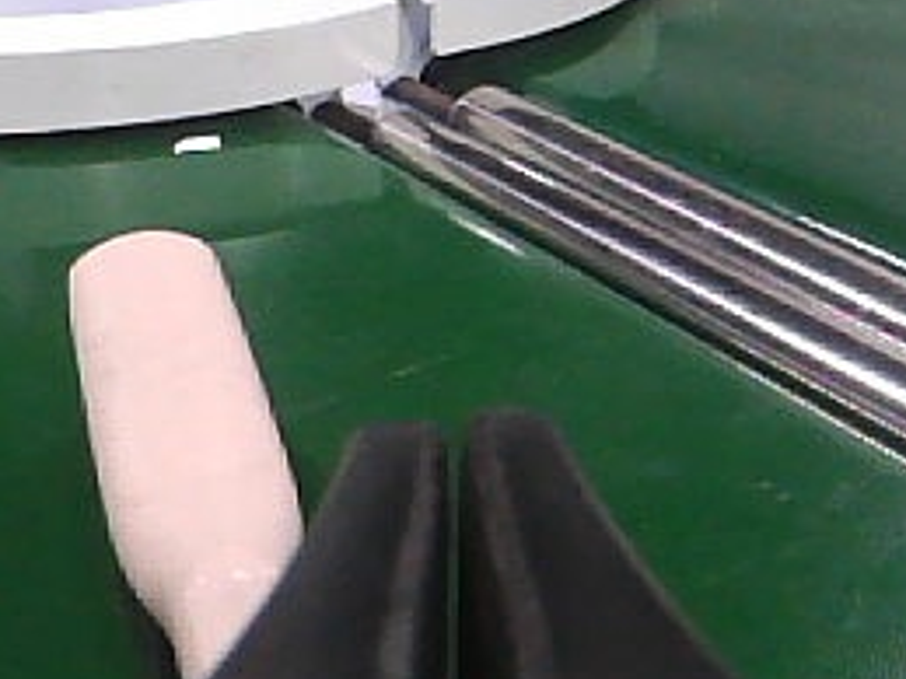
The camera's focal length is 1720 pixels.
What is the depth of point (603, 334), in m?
0.52
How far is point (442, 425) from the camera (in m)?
0.47
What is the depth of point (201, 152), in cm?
64.0
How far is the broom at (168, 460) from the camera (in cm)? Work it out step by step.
Actual size ≈ 3.7 cm
Edge pixels: (99, 484), (272, 426)
Apparent size = √((272 − 99)² + (484 − 426)²) = 182 px
Distance from the camera = focal length × actual size / apparent size = 1720 × 3.7 / 182 = 35.0 cm
